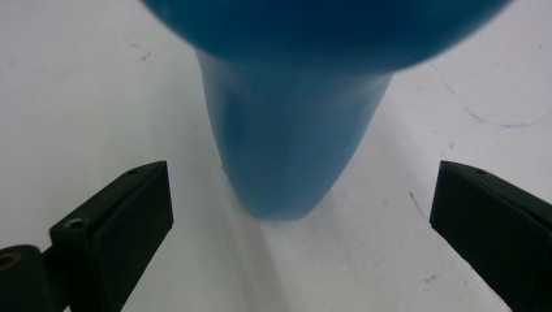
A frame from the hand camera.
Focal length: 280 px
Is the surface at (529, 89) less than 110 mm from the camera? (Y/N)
N
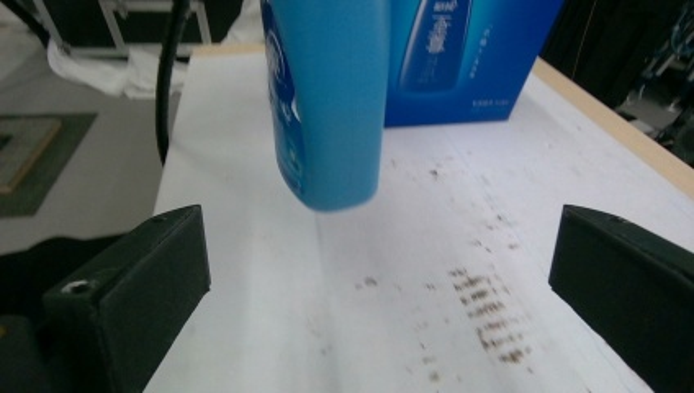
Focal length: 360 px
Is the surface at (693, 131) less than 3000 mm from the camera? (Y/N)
Y
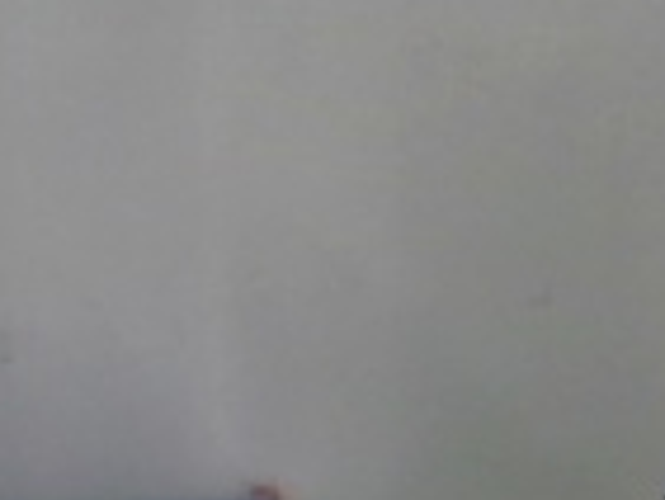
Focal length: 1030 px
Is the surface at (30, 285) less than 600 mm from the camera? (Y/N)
Y
